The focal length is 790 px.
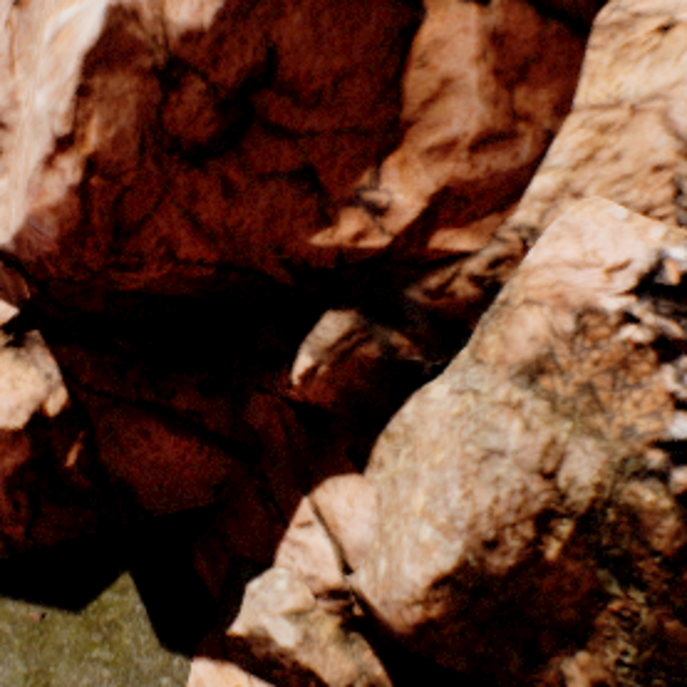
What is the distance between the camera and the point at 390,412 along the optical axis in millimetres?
10482

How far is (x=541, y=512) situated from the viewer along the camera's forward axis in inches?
350

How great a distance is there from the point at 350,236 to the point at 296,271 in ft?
2.81

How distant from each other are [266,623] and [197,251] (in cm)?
458

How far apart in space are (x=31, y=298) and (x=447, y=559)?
6917 mm

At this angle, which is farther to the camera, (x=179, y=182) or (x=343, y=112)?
(x=343, y=112)

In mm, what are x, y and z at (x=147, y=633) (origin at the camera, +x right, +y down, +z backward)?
(-2722, 3931, -10930)

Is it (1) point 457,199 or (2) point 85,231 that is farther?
(1) point 457,199

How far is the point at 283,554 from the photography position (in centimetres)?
1041

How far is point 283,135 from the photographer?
9641mm

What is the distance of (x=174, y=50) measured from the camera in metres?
8.67

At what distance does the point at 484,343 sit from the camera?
9865 millimetres

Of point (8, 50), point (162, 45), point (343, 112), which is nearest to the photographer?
point (162, 45)

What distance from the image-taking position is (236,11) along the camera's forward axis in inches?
354

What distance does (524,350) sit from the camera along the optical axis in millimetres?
9316

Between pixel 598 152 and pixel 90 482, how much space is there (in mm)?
7798

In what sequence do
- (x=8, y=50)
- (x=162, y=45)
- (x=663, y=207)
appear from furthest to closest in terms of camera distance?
(x=8, y=50)
(x=663, y=207)
(x=162, y=45)

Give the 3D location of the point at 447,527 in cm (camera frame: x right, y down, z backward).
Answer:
(98, 185, -881)

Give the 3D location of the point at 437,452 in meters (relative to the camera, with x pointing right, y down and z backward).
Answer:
(0.97, 1.18, -9.51)

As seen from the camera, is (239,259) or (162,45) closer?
(162,45)

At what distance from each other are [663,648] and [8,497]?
8097mm

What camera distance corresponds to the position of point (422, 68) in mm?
9737

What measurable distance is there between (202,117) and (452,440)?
466 cm
